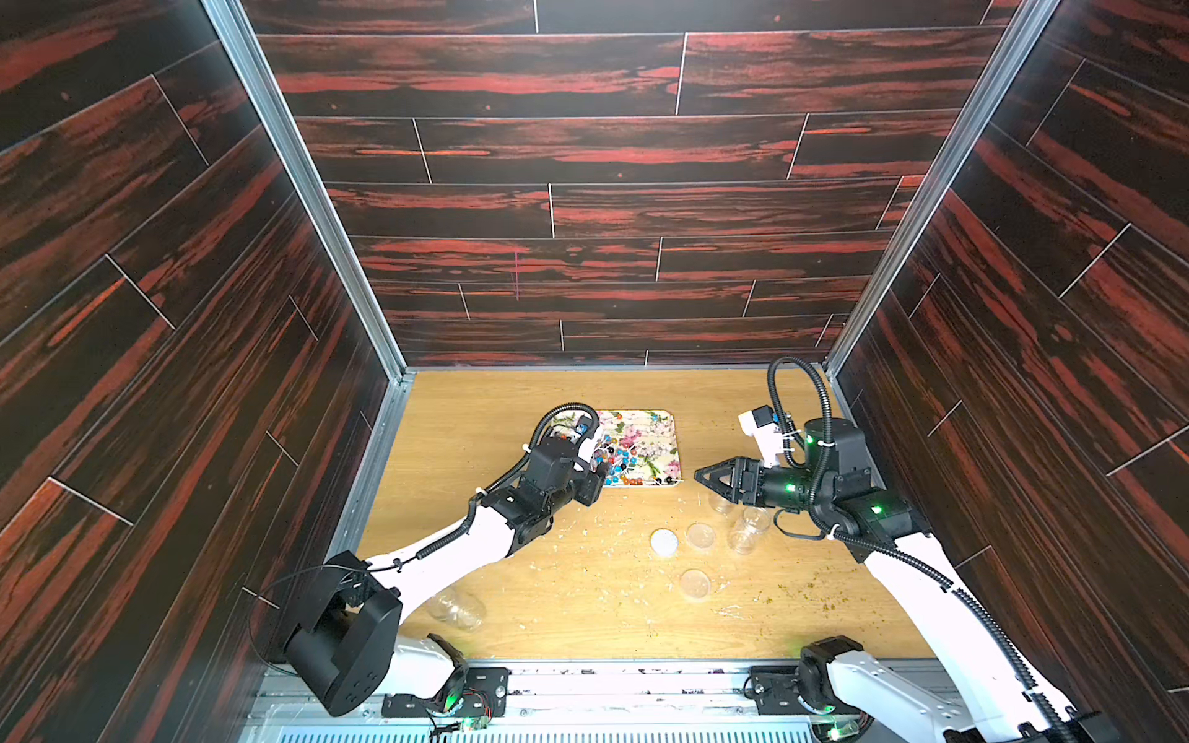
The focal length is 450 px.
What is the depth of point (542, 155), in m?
0.818
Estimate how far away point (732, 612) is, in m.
0.835
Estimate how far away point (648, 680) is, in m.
0.783
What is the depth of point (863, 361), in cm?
112.7
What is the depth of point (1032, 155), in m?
0.688
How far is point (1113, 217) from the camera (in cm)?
57.6
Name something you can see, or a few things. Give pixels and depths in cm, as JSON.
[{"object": "white patterned jar lid", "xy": [664, 543], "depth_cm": 90.7}, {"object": "clear plastic jar lid", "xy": [700, 536], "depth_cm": 92.6}]
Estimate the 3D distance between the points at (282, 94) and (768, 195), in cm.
88.1
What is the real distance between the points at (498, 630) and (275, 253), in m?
0.775
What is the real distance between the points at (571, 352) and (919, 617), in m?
0.914
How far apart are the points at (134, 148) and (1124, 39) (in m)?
1.230
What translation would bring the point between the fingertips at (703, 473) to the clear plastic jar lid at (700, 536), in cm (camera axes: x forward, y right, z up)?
20.6, 4.5, -15.6
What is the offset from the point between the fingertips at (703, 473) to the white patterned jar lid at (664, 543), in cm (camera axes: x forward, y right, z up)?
18.7, -3.1, -16.5
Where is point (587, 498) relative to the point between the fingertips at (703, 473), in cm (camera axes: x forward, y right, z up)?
4.0, -18.3, -4.7
